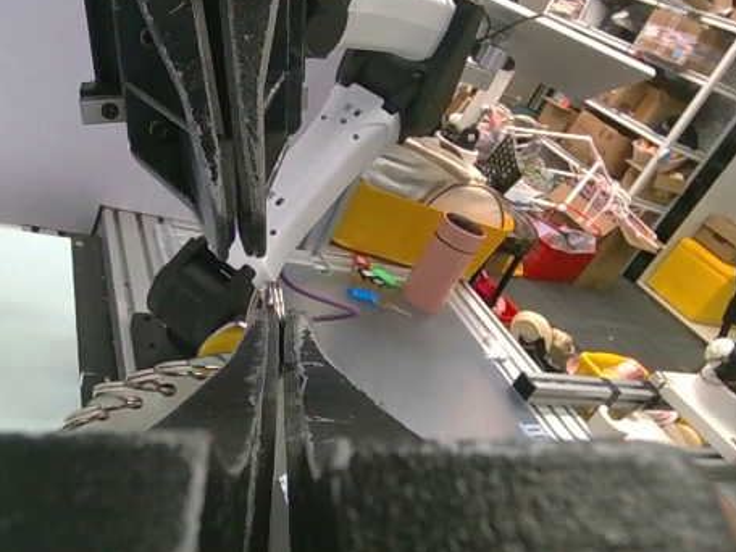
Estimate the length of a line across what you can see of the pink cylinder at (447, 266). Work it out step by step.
Real size ≈ 6.0 cm
Edge pixels: (424, 253), (461, 275)
Apparent size = √((461 − 424)² + (275 − 253)²) = 43 px
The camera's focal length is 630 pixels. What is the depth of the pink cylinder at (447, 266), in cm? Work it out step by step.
Depth = focal length × real size / apparent size = 630 × 6.0 / 43 = 87.9 cm
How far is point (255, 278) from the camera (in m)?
0.505
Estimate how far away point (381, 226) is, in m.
0.943
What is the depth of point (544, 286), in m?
3.693
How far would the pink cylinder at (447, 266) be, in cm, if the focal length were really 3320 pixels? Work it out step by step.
Depth = focal length × real size / apparent size = 3320 × 6.0 / 43 = 463.3 cm
